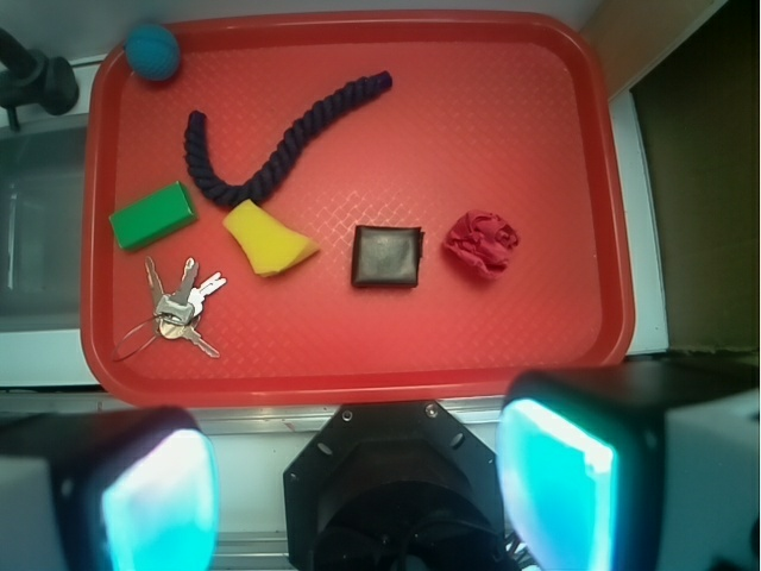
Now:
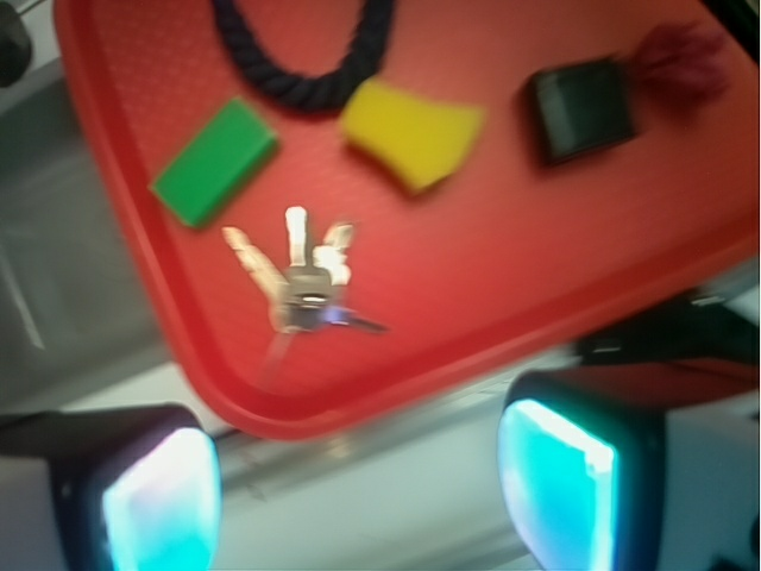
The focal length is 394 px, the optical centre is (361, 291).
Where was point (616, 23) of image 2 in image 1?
[446, 206]
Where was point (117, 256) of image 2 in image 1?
[76, 249]
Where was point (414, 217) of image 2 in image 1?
[263, 290]
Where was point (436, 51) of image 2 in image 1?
[315, 192]
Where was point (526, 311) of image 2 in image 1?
[315, 377]
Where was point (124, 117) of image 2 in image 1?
[114, 167]
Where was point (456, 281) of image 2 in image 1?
[275, 340]
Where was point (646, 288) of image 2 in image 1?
[395, 389]
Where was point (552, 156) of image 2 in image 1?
[355, 280]
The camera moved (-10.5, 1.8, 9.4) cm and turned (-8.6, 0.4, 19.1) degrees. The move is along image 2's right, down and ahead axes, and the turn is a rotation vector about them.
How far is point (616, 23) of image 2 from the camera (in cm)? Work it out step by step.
Same point in image 1: (446, 206)
Lens distortion: too large to triangulate
Depth ~ 19.0 cm
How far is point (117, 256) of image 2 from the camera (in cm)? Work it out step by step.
Same point in image 1: (76, 249)
Lens distortion: too large to triangulate
Depth ~ 20.0 cm
